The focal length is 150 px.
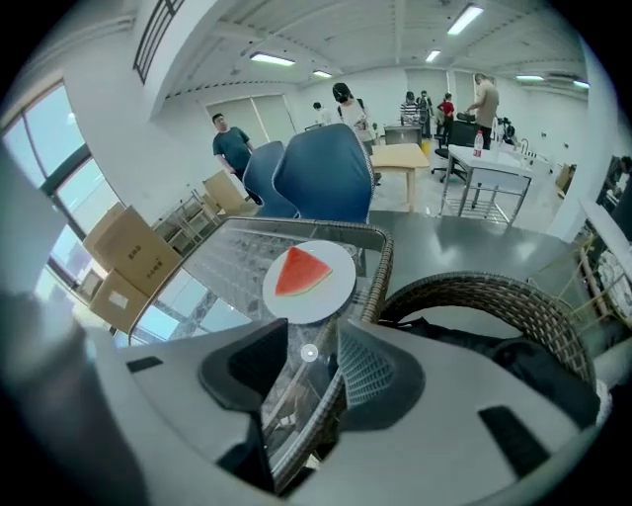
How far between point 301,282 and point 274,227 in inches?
9.21

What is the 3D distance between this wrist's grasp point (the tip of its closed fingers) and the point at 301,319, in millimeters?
91

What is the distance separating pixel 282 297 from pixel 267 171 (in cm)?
89.1

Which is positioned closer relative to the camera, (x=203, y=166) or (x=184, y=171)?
(x=184, y=171)

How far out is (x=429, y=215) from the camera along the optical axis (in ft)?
3.683

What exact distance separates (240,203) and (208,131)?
1870 mm

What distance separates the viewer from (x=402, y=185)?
2.064m

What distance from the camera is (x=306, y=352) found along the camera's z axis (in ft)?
0.543

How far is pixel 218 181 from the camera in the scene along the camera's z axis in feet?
9.344

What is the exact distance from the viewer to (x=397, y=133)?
2417mm

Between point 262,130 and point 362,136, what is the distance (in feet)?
12.297

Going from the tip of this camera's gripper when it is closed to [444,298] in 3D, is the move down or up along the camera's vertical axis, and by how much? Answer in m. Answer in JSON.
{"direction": "down", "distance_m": 0.050}

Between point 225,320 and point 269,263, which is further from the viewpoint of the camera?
point 269,263

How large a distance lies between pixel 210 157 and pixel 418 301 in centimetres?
408.7

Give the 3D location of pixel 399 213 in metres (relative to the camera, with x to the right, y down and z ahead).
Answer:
(0.761, -0.320, 1.218)

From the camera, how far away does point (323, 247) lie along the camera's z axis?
263 millimetres

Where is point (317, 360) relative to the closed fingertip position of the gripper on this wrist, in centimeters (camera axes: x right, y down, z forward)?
(1.0, 8.0, 4.8)

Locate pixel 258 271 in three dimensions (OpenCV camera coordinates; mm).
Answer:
(-121, 47, 304)

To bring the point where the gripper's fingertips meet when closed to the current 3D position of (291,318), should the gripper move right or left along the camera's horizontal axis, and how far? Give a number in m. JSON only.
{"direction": "left", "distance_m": 0.025}

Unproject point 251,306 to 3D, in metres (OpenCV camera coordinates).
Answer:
(-0.114, 0.103, 0.245)

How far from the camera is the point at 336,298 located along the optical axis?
19.5cm

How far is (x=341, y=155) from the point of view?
19.06 inches

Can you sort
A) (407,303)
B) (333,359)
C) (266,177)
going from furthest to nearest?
1. (266,177)
2. (407,303)
3. (333,359)

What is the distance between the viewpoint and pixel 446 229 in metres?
0.969

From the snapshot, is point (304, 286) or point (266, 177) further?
point (266, 177)

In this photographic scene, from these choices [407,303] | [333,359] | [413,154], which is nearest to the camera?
[333,359]

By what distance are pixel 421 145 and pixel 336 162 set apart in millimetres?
3475
